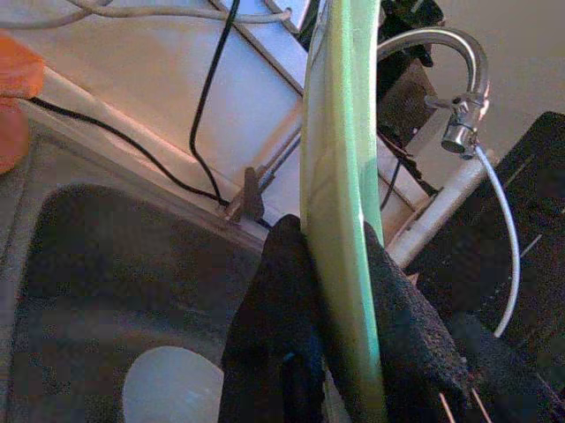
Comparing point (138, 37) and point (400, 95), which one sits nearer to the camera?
point (138, 37)

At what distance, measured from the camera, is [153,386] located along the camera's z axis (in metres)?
0.356

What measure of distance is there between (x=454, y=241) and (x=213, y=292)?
0.392 meters

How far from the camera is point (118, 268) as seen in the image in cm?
39.4

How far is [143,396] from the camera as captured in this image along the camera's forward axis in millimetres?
340

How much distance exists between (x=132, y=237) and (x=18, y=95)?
199 mm

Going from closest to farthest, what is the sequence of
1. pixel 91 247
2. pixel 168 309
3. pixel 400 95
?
pixel 91 247
pixel 168 309
pixel 400 95

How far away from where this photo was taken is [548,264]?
493mm

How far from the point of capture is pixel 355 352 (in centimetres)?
6.0

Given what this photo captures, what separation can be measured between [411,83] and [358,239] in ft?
2.152

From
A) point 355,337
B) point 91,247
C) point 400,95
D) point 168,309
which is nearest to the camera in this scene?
point 355,337

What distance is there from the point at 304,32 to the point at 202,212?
263 millimetres

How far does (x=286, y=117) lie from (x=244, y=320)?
1.551ft

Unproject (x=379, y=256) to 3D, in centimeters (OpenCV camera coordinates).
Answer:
(1.8, 0.9, 6.9)

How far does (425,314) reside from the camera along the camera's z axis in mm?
63

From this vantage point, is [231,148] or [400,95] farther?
[400,95]

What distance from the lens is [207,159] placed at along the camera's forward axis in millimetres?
498

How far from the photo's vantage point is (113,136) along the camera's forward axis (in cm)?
41.6

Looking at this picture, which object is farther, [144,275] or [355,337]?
[144,275]

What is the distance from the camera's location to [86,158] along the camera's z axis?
1.123 feet

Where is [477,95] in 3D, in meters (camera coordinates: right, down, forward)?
(0.177, -0.110, 0.334)

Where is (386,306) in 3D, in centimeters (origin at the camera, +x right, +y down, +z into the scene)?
(1.7, 1.6, 6.3)

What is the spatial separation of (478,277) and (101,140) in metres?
0.551
